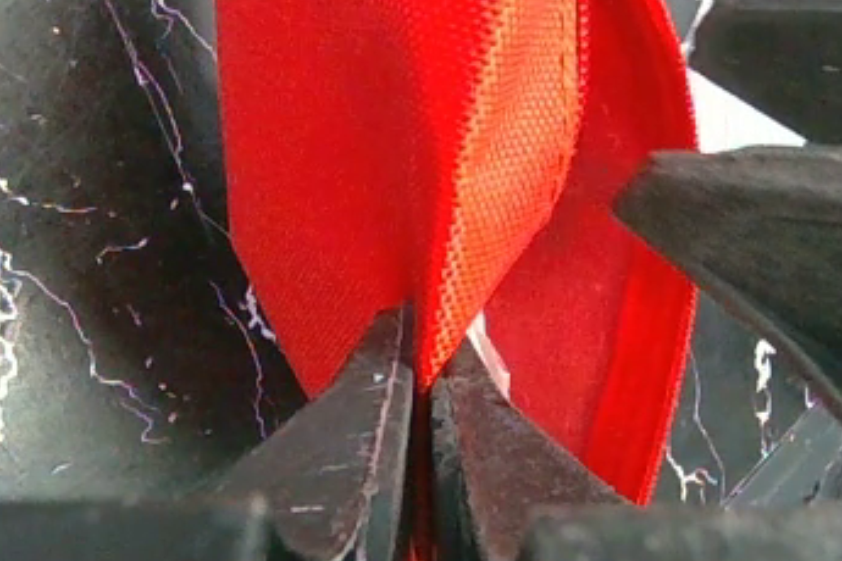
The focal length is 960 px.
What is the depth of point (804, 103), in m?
0.14
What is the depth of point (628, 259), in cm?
18.2
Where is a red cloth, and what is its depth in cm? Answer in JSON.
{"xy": [455, 67], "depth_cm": 11.1}
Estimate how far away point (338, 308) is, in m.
0.15
